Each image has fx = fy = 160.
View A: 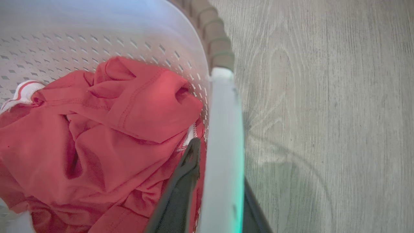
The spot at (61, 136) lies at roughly 161 mm from the camera.
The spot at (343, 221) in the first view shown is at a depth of 195 mm.
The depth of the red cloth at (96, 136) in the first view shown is 153 mm.
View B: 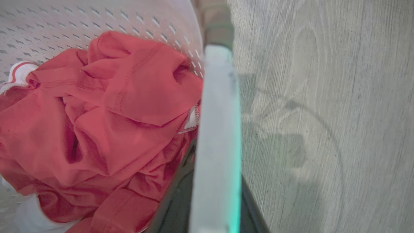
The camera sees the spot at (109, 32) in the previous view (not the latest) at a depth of 138 mm.
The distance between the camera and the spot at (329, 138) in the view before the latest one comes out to 214 mm.
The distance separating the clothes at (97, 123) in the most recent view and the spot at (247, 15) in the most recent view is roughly 221 mm.
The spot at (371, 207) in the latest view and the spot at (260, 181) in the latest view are 152 mm apart.
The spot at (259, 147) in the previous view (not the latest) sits 221 mm from the camera.
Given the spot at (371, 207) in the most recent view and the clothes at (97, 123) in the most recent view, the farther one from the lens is the spot at (371, 207) in the most recent view.
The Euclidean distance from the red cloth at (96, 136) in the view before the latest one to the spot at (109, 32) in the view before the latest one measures 96 mm.
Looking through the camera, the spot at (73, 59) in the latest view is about 149 mm away.
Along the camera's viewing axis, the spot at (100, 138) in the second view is 141 mm out.
